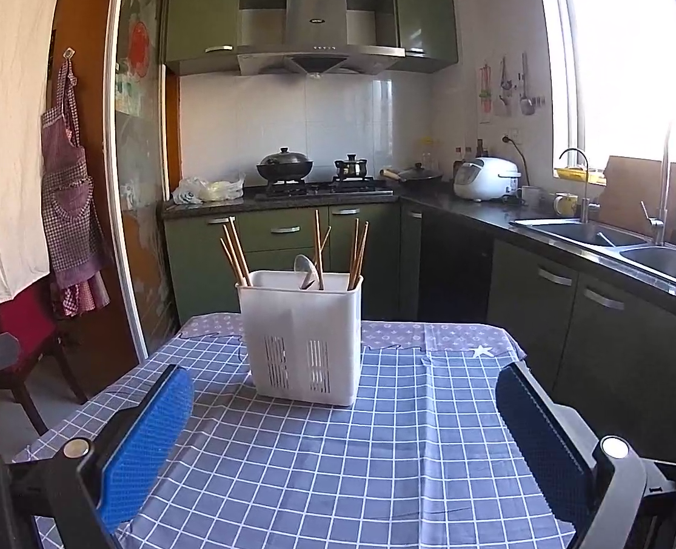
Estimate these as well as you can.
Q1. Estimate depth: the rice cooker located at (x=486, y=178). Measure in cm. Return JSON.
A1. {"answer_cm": 163.1}

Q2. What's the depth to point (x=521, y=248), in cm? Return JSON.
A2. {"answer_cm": 102.4}

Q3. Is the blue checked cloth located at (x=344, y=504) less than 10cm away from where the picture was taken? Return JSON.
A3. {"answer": false}

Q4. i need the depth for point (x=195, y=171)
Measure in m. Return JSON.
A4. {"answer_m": 2.233}

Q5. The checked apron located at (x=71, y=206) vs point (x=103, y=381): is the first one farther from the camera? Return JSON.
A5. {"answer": false}

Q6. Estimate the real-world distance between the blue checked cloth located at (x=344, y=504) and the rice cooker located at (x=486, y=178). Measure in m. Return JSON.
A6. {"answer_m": 1.642}

